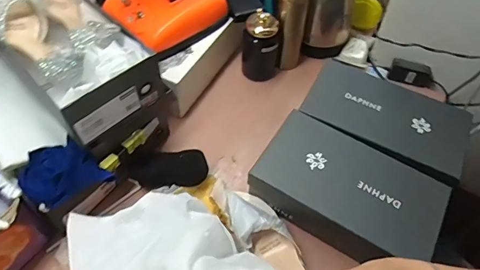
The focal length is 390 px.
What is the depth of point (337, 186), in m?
0.615
